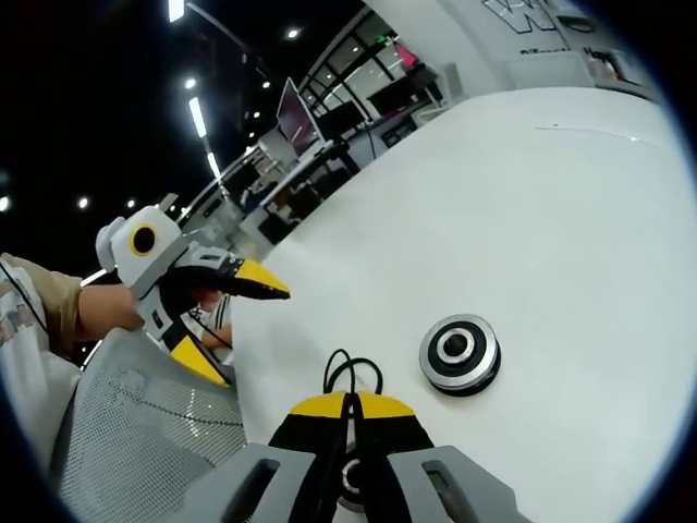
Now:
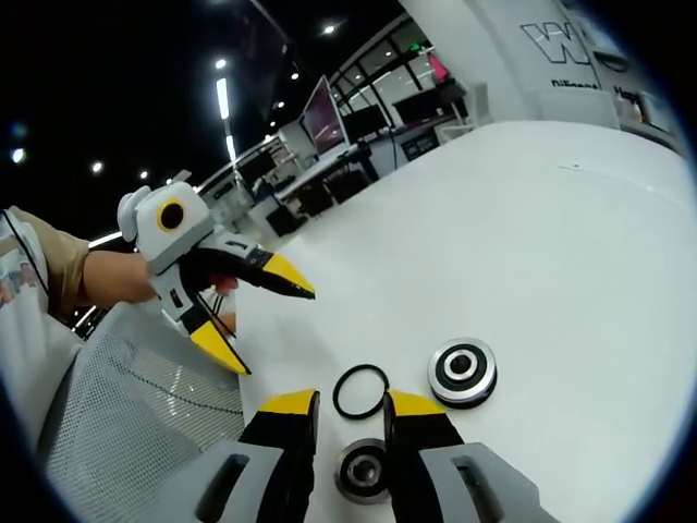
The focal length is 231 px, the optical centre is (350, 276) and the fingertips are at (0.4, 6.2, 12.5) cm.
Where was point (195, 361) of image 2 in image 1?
[188, 378]
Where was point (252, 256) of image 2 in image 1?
[224, 266]
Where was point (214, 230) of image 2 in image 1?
[188, 247]
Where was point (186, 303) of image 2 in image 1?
[167, 322]
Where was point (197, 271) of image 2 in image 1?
[177, 290]
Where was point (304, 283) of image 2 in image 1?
[277, 284]
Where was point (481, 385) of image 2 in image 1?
[482, 366]
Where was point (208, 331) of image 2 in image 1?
[187, 347]
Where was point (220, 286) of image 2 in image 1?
[205, 301]
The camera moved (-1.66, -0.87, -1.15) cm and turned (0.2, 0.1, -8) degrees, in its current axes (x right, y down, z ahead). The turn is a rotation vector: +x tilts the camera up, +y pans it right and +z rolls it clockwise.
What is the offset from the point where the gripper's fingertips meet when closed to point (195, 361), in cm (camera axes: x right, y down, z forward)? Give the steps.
Same point in image 1: (188, 378)
Lens distortion: too large to triangulate
Depth ≈ 23.6 cm
Right of the camera ≈ -20.2 cm
Down from the camera ≈ 10.9 cm
From the fingertips = (right, down, depth) - fingertips = (-20.2, 10.9, 23.6) - (0.4, 6.2, 12.5) = (-20.6, 4.7, 11.1) cm
Would closing now pinch that exact spot? no
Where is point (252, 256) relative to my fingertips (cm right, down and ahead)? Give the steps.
Same point in image 1: (224, 266)
Lens distortion: too large to triangulate
Depth ≈ 18.5 cm
Right of the camera ≈ -8.5 cm
Down from the camera ≈ -1.7 cm
From the fingertips = (right, down, depth) - fingertips = (-8.5, -1.7, 18.5) - (0.4, 6.2, 12.5) = (-8.9, -7.9, 6.0) cm
Would closing now pinch that exact spot? no
